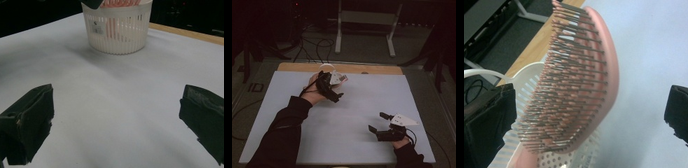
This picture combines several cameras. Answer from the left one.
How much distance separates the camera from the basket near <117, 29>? 0.31 m
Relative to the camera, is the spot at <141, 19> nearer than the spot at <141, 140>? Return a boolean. false
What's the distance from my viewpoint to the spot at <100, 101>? 0.24 m
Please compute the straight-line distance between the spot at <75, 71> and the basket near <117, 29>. 0.12 m
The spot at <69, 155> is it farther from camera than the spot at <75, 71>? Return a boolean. false
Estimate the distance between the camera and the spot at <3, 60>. 0.35 m
